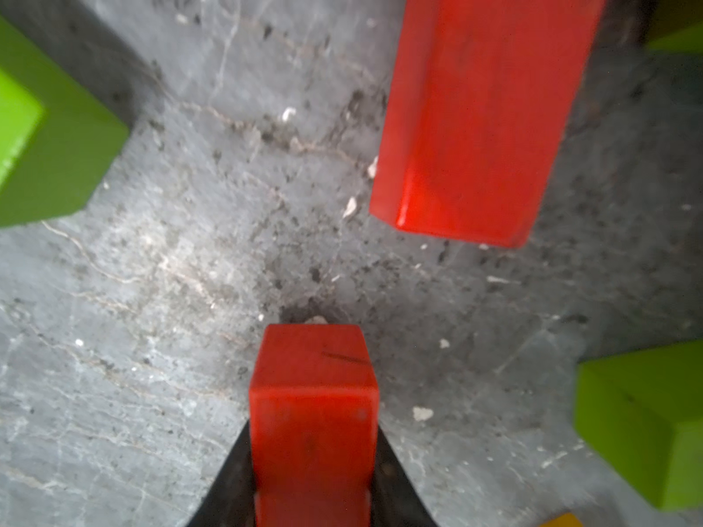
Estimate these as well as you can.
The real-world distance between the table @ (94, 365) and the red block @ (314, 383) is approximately 83 mm.
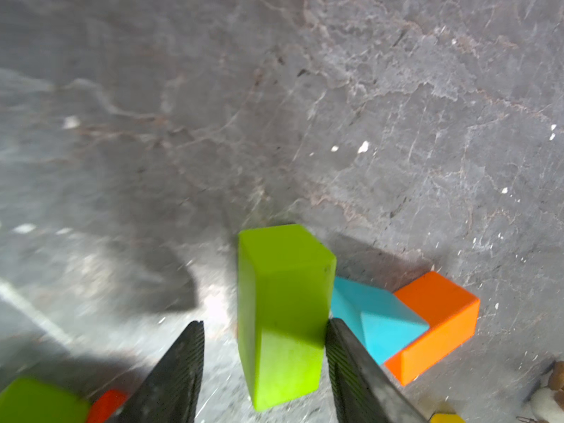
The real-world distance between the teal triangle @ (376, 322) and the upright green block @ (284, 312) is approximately 49 mm.
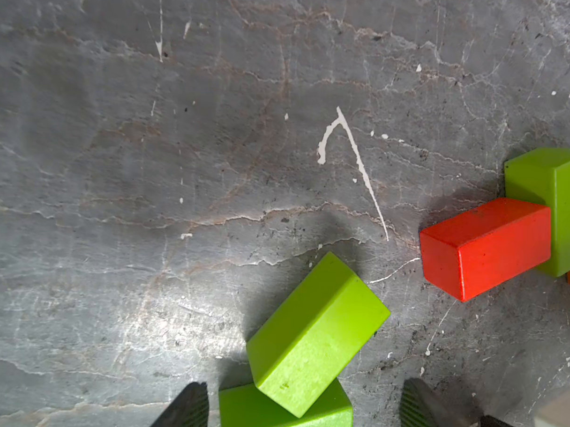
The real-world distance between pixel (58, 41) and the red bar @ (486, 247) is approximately 191 mm.
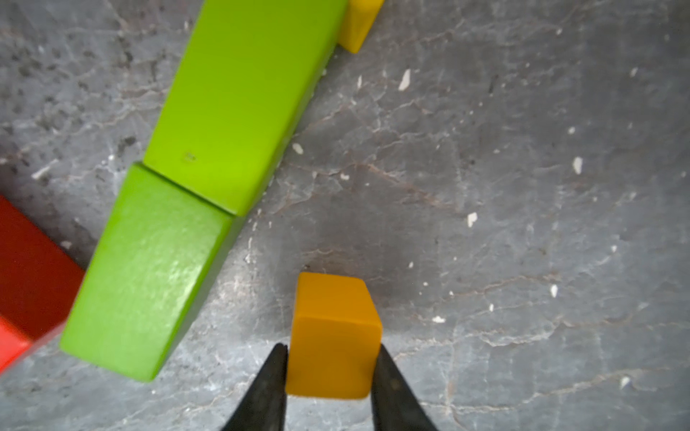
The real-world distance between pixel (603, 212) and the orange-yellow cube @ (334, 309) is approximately 131 mm.
